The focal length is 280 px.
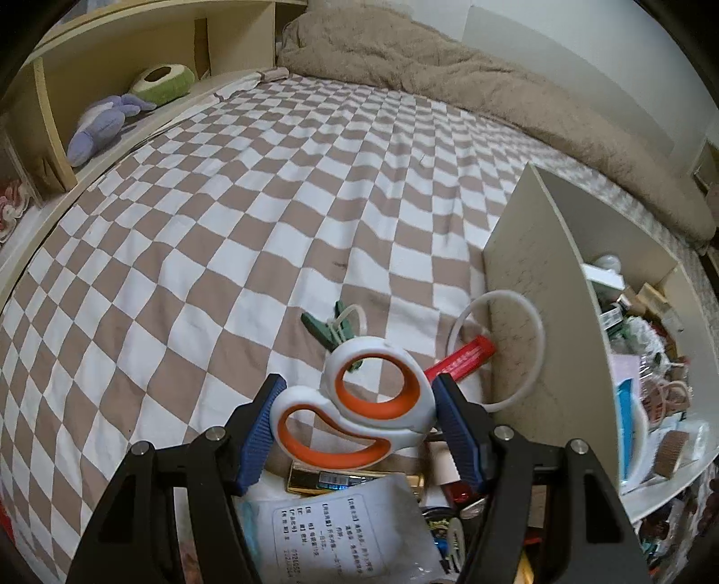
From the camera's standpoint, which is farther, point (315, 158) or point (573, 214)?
point (315, 158)

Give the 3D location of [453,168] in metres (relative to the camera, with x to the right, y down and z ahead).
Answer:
(0.149, -0.215, 0.368)

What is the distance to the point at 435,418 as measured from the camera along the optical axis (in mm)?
102

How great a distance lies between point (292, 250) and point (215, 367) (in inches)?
4.65

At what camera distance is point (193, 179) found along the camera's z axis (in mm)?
267

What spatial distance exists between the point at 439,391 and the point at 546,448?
48mm

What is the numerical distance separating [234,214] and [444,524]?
304mm

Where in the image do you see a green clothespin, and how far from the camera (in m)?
(330, 330), 0.189 m

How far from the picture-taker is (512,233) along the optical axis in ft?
0.670

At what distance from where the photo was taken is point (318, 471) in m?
0.134

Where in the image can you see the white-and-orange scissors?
[360, 404]

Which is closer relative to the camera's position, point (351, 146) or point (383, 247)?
point (383, 247)

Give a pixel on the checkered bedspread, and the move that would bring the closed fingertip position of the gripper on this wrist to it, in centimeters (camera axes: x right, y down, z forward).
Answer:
[234, 252], offset (-10.5, -8.3, 8.8)

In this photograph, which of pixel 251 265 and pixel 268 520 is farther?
pixel 251 265

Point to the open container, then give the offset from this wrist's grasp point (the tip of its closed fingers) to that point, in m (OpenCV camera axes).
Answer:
(573, 359), offset (0.108, -0.009, -0.025)

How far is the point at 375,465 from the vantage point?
14.9 centimetres

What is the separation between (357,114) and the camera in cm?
43.0

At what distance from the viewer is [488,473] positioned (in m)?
0.060

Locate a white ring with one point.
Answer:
[499,348]

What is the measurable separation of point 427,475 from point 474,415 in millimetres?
97

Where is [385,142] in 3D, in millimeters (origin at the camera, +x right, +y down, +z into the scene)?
(45, -261, 378)

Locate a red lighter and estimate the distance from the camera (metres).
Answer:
[459,362], 0.187 metres

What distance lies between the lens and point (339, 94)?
1.633ft
